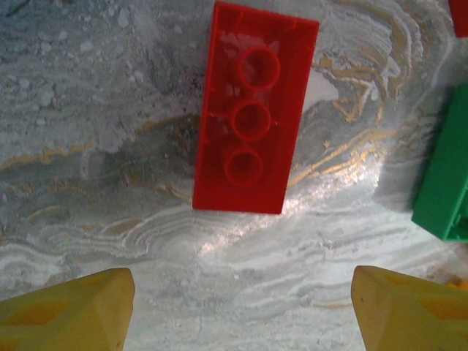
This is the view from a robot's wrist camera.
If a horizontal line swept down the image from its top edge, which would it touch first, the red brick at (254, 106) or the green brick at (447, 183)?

The red brick

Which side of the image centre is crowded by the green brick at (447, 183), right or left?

Right

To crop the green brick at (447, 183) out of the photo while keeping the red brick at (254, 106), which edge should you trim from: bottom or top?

Bottom

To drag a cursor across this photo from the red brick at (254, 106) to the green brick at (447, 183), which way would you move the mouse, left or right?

Right

